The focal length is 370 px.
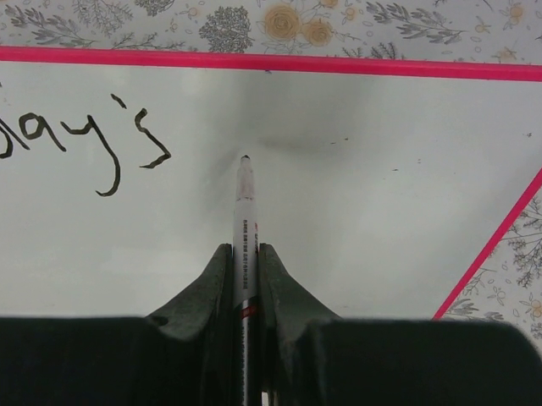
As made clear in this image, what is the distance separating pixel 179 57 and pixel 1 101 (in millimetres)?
98

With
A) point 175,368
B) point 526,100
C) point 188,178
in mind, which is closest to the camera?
point 175,368

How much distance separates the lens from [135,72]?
16.3cm

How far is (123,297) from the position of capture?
30.1 cm

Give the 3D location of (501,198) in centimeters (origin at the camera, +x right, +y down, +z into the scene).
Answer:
(12.8, -0.3, 21.0)

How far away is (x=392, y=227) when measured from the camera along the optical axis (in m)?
0.23

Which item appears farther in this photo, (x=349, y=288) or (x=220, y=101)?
(x=349, y=288)

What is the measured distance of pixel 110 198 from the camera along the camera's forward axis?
0.721 feet

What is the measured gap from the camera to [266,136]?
18.5 centimetres

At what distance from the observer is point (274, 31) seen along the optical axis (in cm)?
39.8

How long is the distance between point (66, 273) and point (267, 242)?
16.7 centimetres

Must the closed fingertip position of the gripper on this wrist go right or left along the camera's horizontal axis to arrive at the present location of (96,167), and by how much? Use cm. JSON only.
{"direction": "left", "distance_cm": 8.9}

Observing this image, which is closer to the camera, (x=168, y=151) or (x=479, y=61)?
(x=168, y=151)

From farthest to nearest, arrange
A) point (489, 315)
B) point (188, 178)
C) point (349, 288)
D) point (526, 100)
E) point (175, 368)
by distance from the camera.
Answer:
point (489, 315)
point (349, 288)
point (188, 178)
point (526, 100)
point (175, 368)

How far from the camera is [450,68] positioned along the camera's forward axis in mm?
157

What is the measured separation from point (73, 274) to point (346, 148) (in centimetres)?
23.2

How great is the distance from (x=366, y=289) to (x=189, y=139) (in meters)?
0.17

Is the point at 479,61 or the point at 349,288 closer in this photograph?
the point at 349,288

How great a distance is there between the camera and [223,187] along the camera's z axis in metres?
0.21

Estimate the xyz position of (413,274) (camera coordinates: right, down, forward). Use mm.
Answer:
(100, 50, 263)

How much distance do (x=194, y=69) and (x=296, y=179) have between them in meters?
0.08

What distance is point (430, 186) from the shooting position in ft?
0.67

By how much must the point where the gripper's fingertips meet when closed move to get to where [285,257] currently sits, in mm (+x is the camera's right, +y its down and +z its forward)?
(20, 18, 106)

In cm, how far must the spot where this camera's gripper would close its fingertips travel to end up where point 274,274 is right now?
4.3

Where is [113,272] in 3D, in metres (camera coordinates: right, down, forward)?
(-0.122, 0.054, 0.276)

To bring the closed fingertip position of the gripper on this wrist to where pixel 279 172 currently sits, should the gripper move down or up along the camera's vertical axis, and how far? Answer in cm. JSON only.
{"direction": "up", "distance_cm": 3.7}

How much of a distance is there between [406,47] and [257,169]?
293 mm
